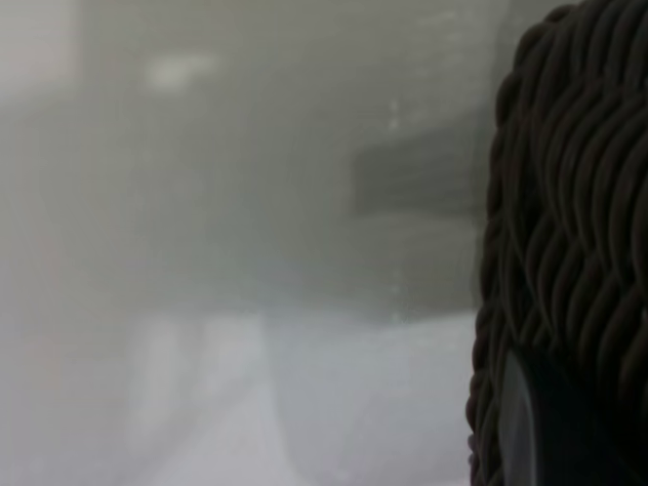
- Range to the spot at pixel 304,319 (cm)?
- About 21.9 cm.
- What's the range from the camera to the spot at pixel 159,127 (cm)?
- About 18.5 cm.
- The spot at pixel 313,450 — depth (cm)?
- About 23.8 cm.
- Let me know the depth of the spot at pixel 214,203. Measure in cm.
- About 19.7 cm.
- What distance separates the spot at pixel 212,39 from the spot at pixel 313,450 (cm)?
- About 15.1 cm.
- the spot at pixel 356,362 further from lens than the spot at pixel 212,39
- Yes.
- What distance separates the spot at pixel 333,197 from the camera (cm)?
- About 20.9 cm.
